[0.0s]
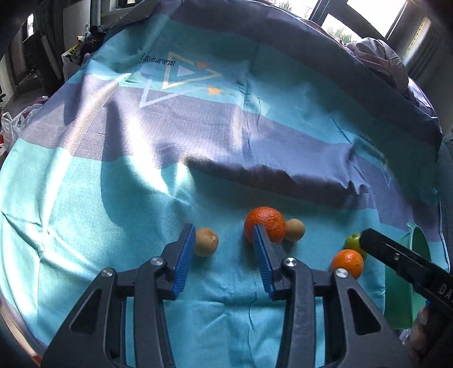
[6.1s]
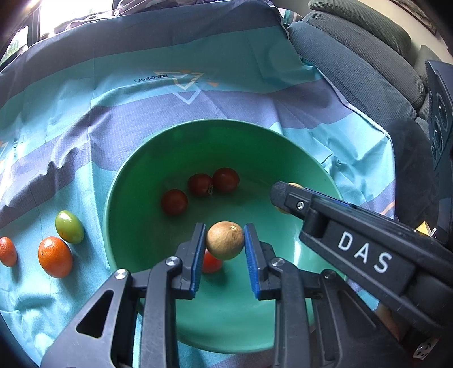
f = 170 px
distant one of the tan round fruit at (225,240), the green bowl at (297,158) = the green bowl
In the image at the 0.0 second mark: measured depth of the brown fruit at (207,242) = 5.5 inches
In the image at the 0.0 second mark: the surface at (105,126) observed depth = 7.4 inches
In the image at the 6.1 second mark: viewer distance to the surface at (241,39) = 15.6 inches
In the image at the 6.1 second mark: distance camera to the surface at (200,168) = 7.8 inches
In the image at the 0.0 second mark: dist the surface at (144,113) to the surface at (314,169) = 9.9 inches
